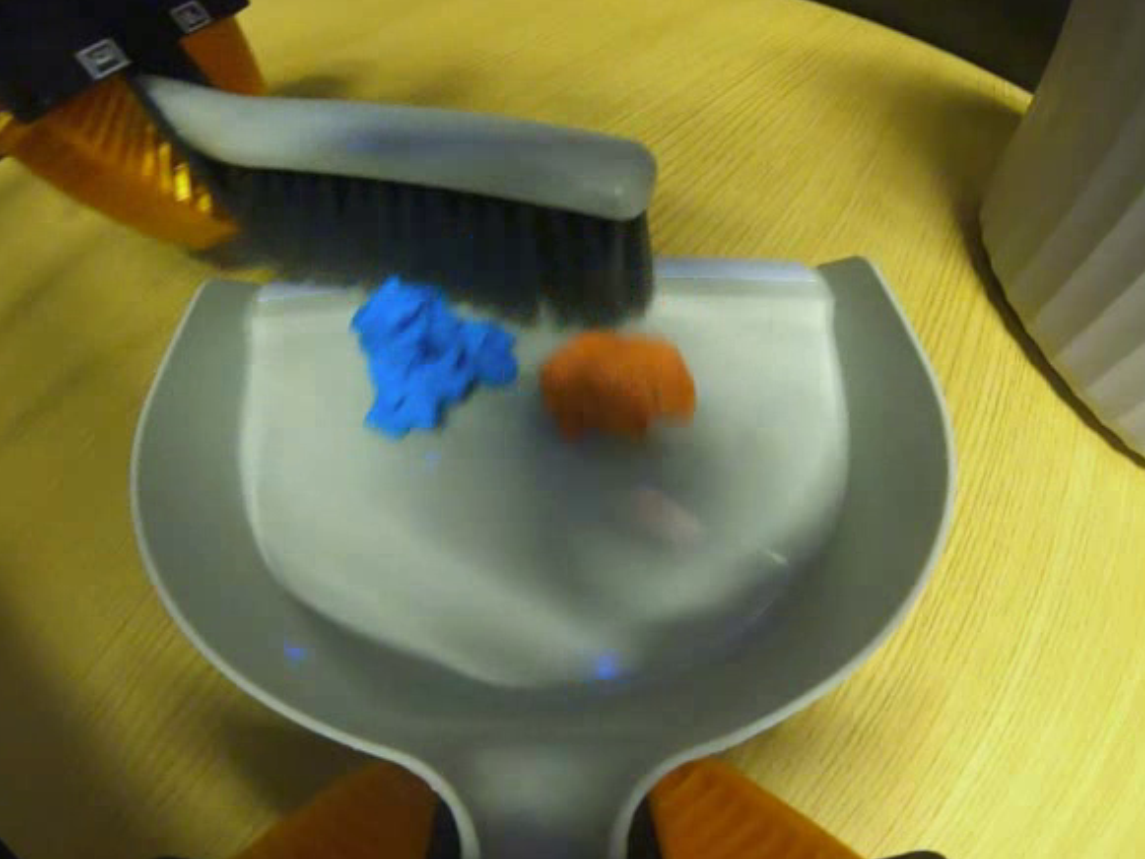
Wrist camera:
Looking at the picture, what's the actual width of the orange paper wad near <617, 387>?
I'd put it at 4.1 cm.
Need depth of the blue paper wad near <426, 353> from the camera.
16.9 cm from the camera.
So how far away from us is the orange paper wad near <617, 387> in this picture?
Approximately 15.8 cm.
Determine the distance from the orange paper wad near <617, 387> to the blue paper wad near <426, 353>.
Close to 5.3 cm.
